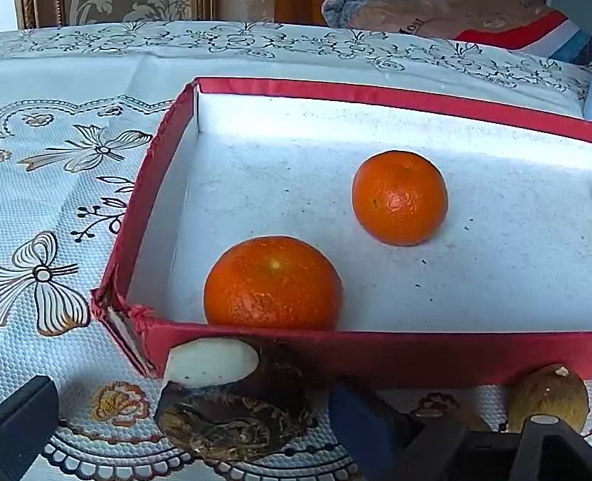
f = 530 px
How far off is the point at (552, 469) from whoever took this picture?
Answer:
About 86 mm.
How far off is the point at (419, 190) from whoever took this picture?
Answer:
About 221 mm.
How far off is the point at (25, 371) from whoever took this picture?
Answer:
About 154 mm.
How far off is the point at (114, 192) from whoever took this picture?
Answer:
About 251 mm.
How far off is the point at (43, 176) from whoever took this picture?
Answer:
About 259 mm.
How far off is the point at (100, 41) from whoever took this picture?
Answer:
About 479 mm.
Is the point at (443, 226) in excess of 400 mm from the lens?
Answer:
No.
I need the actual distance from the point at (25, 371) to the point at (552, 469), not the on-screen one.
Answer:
About 154 mm.
